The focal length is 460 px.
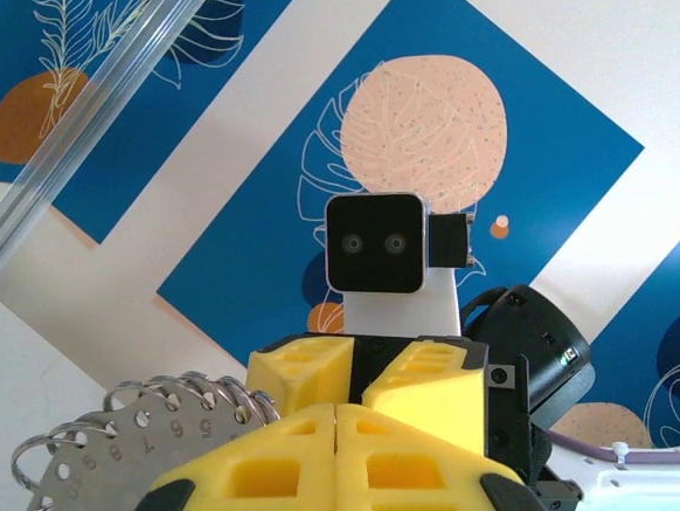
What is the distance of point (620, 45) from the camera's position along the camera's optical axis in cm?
65.8

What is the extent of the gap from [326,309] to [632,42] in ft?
1.906

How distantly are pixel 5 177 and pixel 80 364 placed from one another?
29.1 cm

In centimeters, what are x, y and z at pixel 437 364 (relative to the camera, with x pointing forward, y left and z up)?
(13.1, -2.8, -3.1)

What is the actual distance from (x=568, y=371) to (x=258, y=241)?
50.2 cm

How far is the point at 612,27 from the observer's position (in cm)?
65.7

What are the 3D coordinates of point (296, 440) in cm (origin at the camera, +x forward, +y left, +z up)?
(7.4, 0.7, -3.0)

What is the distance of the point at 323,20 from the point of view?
0.665 meters

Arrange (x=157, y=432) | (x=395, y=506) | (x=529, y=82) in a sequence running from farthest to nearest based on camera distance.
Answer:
(x=529, y=82)
(x=157, y=432)
(x=395, y=506)

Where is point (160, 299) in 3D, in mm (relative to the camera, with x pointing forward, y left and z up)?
(684, 270, -67)

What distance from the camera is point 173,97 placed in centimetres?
67.3

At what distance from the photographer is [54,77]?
57.8 cm

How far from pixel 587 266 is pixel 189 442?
26.66 inches

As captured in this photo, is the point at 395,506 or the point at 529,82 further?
the point at 529,82

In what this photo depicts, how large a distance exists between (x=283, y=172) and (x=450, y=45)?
30.3 centimetres

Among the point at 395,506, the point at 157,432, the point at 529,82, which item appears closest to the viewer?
the point at 395,506

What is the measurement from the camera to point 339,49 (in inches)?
26.23

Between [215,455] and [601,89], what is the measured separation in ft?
2.487

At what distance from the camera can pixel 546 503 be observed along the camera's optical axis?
25.9 centimetres

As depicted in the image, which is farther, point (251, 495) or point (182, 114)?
point (182, 114)

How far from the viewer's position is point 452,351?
0.148 metres

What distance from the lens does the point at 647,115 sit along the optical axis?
66.0 centimetres

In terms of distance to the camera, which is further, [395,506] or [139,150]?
[139,150]
